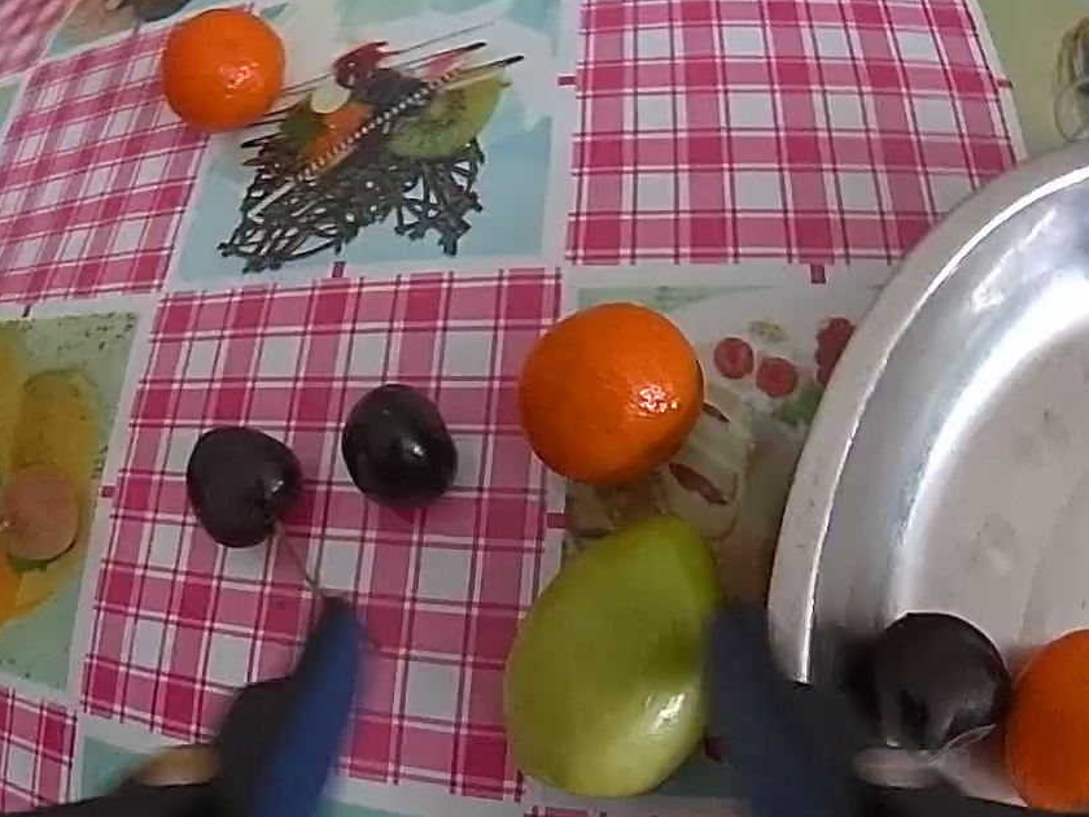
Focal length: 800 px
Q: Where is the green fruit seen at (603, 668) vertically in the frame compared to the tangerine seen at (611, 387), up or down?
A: down
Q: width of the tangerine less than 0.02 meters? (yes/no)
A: No
